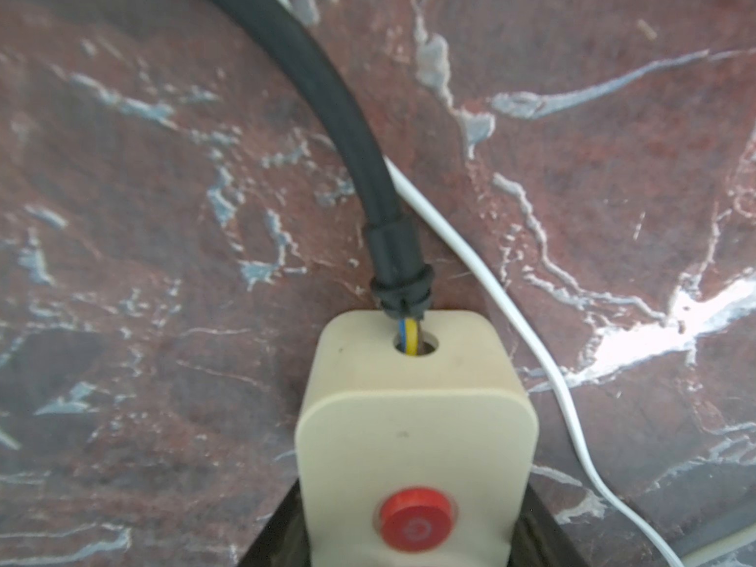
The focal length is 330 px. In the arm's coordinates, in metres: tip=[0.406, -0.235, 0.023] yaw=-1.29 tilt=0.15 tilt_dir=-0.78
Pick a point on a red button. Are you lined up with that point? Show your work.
Red button: at (417, 525)
Where the gripper would land: (408, 474)
Offset right in the image ≈ -0.002 m
Offset up in the image ≈ 0.016 m, after correcting for the viewing angle (in raw pixels, the point is below the landing spot)
Image right, in the arm's axes = (cos(yaw), sin(yaw)) = (cos(-1.29), sin(-1.29)) = (0.277, -0.961)
Image up, in the arm's axes = (-sin(yaw), cos(yaw)) = (0.961, 0.277)
Move = offset right * image right + offset up * image up = -0.002 * (0.277, -0.961) + 0.016 * (0.961, 0.277) = (0.015, 0.006) m
New position = tip + move = (0.406, -0.235) + (0.015, 0.006) = (0.421, -0.229) m
Length of the move = sqrt(0.015^2 + 0.006^2) = 0.016 m
Lined up (within 0.02 m)? 0.016 < 0.02, so yes
